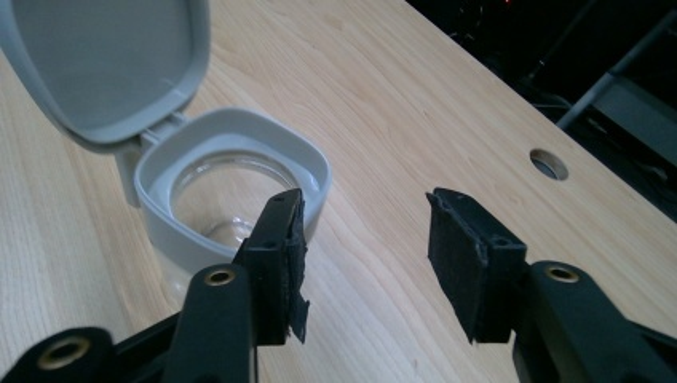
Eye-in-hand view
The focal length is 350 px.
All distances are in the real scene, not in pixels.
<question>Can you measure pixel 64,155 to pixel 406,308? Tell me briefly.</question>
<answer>Around 273 mm.</answer>
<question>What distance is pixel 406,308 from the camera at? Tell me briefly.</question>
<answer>The depth is 248 mm.</answer>
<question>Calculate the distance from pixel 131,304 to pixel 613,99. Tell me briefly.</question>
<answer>roughly 1878 mm</answer>
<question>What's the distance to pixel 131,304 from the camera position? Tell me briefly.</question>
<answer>Estimated at 206 mm.</answer>
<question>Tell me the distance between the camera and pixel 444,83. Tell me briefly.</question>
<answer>Looks like 458 mm.</answer>
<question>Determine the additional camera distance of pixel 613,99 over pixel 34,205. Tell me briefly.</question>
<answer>About 1249 mm.</answer>
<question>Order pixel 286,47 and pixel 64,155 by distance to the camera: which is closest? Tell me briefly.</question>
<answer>Pixel 64,155 is in front.</answer>
